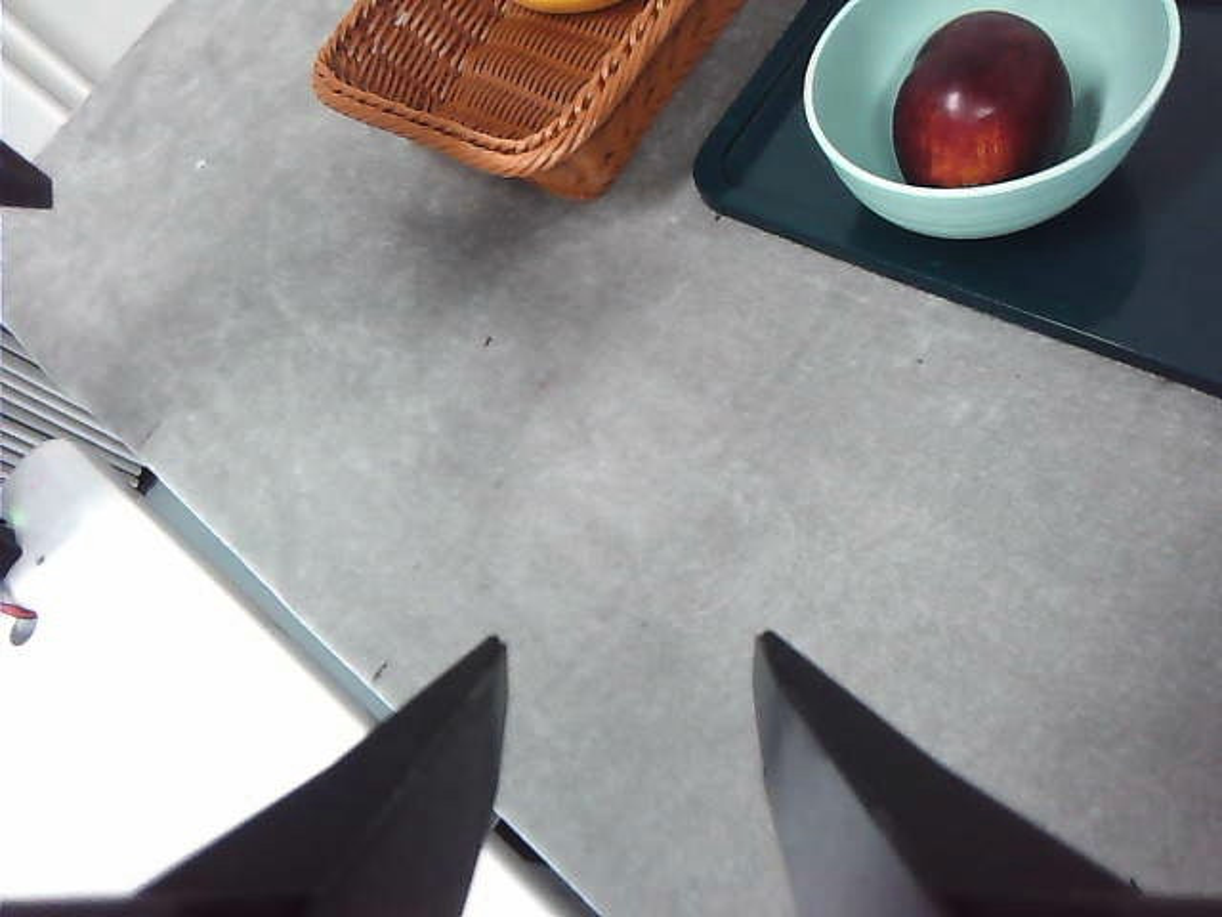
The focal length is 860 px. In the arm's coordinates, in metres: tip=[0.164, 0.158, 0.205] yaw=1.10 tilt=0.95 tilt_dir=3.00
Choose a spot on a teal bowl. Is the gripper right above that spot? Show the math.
Teal bowl: at (1117, 46)
Spot straight below the gripper: (867, 815)
Gap right in the image ≈ 0.126 m
Gap up in the image ≈ 0.240 m
Image right, in the arm's axes = (cos(yaw), sin(yaw)) = (cos(1.10), sin(1.10)) = (0.454, 0.891)
Image up, in the arm's axes = (-sin(yaw), cos(yaw)) = (-0.891, 0.454)
Move = gap right · image right + gap up · image up = 0.126 · (0.454, 0.891) + 0.240 · (-0.891, 0.454) = (-0.157, 0.221) m
Goal = tip + move = (0.164, 0.158) + (-0.157, 0.221) = (0.007, 0.379) m
Length of the move = √((-0.157)² + 0.221²) = 0.271 m
Lined up (within 0.02 m)? 0.271 ≥ 0.02, so no
